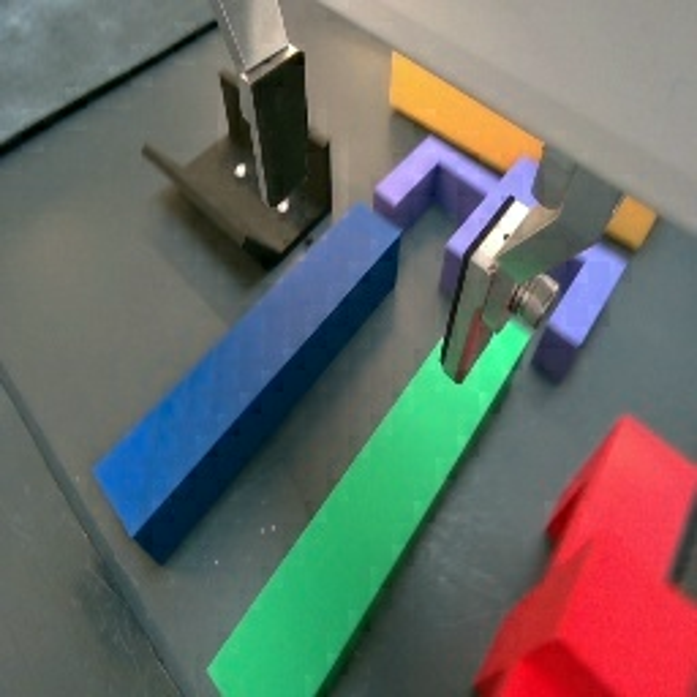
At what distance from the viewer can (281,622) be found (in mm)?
176

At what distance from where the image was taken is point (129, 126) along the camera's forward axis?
404mm

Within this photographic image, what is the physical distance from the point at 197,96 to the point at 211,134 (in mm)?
55

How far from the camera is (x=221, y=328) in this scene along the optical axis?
0.292 meters

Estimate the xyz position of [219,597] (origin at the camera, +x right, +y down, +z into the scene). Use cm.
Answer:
(-6.2, 9.5, 21.5)

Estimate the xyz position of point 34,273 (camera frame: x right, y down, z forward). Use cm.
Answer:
(-23.3, -4.3, 32.0)

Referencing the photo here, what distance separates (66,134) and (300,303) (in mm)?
309

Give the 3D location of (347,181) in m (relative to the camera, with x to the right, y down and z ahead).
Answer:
(0.005, -0.106, 0.360)

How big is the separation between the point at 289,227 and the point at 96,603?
21.8cm

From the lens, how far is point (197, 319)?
29.6 cm

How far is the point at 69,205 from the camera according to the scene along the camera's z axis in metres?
0.354

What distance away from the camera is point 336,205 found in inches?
13.62

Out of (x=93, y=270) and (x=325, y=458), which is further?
(x=93, y=270)

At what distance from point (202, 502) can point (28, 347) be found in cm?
16.6

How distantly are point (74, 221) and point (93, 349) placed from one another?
0.109 metres

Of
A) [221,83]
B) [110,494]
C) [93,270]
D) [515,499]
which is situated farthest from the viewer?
[221,83]

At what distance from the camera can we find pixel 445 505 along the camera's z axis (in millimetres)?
234

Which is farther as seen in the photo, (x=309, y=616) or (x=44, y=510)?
(x=44, y=510)

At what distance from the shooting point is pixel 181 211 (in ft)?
1.139

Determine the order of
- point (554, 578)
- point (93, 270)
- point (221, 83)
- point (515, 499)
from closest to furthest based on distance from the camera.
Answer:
point (554, 578) → point (515, 499) → point (93, 270) → point (221, 83)

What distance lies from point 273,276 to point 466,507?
178mm

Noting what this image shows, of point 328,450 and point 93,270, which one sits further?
point 93,270

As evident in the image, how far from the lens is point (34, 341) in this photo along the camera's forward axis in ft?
0.953
